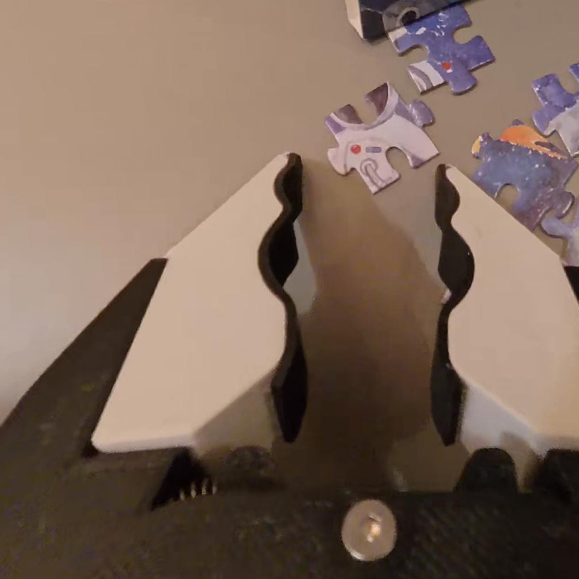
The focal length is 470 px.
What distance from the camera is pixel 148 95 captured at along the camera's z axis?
0.157 metres

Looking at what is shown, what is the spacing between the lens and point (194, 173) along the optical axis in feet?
0.506

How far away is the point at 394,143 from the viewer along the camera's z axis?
0.148m

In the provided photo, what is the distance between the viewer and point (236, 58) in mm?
155

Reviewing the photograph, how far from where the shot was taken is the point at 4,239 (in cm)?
15.9
